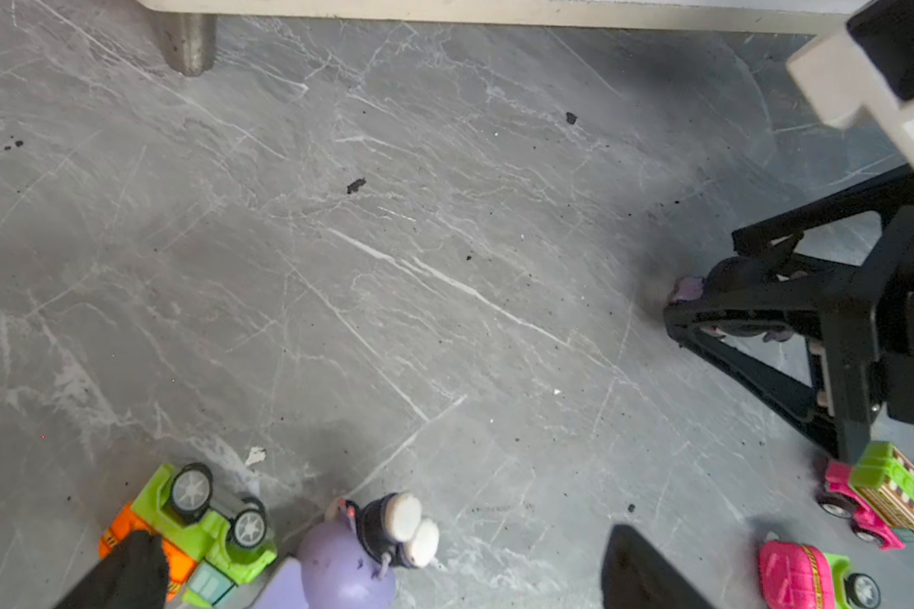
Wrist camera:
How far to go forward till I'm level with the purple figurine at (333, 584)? 52mm
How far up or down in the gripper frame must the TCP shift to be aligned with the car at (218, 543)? down: 70mm
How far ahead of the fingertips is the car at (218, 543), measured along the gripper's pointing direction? 56mm
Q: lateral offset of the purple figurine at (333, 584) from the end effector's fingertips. left: 14mm
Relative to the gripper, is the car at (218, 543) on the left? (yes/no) yes
